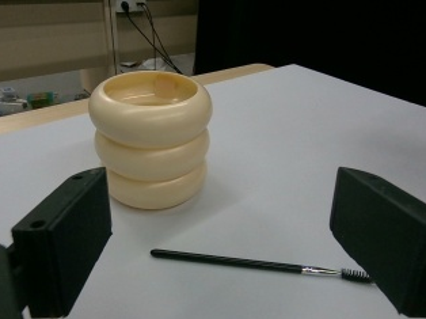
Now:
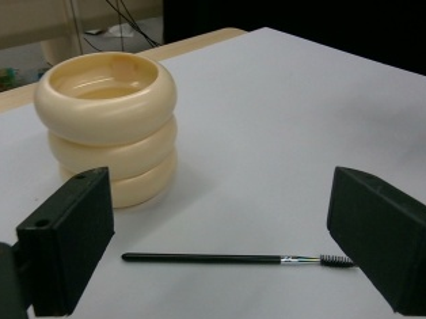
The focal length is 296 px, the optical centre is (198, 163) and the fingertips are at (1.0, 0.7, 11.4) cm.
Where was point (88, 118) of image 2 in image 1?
[134, 121]
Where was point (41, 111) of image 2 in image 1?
[93, 114]
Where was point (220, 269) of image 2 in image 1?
[243, 273]
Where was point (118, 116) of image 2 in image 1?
[159, 121]
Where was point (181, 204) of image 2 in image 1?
[208, 211]
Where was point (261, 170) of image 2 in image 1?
[285, 188]
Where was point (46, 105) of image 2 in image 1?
[99, 108]
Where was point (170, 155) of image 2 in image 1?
[200, 166]
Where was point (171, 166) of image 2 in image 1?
[201, 176]
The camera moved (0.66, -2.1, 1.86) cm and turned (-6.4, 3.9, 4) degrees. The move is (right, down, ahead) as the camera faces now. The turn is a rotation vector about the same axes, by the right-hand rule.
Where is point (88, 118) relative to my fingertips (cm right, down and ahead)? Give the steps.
In image 1: (134, 121)
Lens distortion: small
With the camera's turn undone = (134, 121) rotated by (6.4, -3.9, -4) degrees = (107, 91)
Disparity in y = 91 − 118 = -27 px
Pixels from centre = 91 − 163 = -72 px
Depth = (focal length × move down − pixels from centre × move ahead) / disparity = (296 × (-2.1) − (-72) × 1.86) / (-27) = (-621.6 − (-133.92)) / (-27) = -487.68 / (-27) = 18.1 cm
Right of the camera = (x − centre x) × depth / focal length = (88 − 198) × 18.1 / 296 = -6.7 cm
Down from the camera = (y − centre y) × depth / focal length = (118 − 163) × 18.1 / 296 = -2.8 cm
Offset = (right, down, depth) − fingertips = (-6.7, -2.8, 18.1) − (1.0, 0.7, 11.4) = (-7.7, -3.5, 6.7) cm
Would the fingertips close on that exact spot? no
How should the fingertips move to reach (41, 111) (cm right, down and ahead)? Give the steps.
In image 1: (93, 114)
Lens distortion: small
With the camera's turn undone = (93, 114) rotated by (6.4, -3.9, -4) degrees = (62, 86)
Disparity in y = 86 − 111 = -25 px
Pixels from centre = 86 − 163 = -77 px
Depth = (focal length × move down − pixels from centre × move ahead) / disparity = (296 × (-2.1) − (-77) × 1.86) / (-25) = (-621.6 − (-143.22)) / (-25) = -478.38 / (-25) = 19.1 cm
Right of the camera = (x − centre x) × depth / focal length = (41 − 198) × 19.1 / 296 = -10.1 cm
Down from the camera = (y − centre y) × depth / focal length = (111 − 163) × 19.1 / 296 = -3.4 cm
Offset = (right, down, depth) − fingertips = (-10.1, -3.4, 19.1) − (1.0, 0.7, 11.4) = (-11.1, -4.1, 7.7) cm
Would the fingertips close on that exact spot? no
